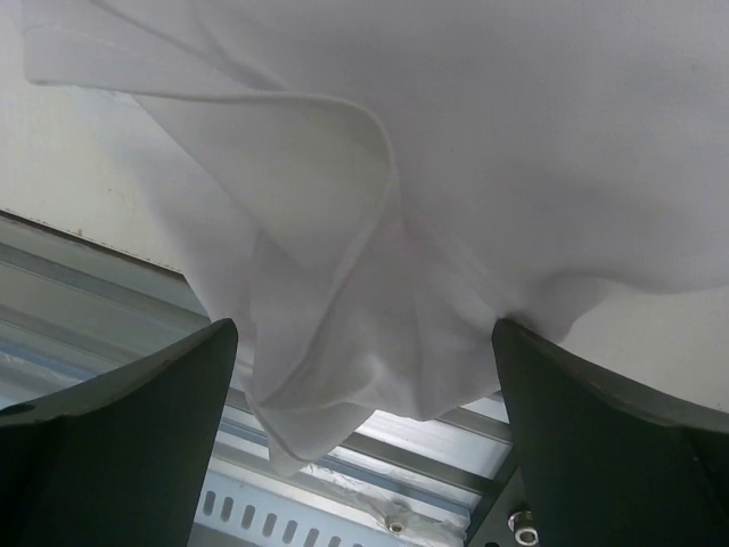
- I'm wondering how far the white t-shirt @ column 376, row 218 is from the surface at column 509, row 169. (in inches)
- 1.8 inches.
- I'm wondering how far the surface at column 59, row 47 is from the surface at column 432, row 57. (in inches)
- 4.7 inches.
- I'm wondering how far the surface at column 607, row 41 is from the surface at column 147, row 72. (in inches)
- 5.5 inches.
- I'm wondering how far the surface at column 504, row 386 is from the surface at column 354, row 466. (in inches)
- 3.3 inches.
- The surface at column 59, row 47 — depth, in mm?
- 142 millimetres.
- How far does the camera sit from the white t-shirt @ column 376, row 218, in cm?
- 14.7 centimetres.
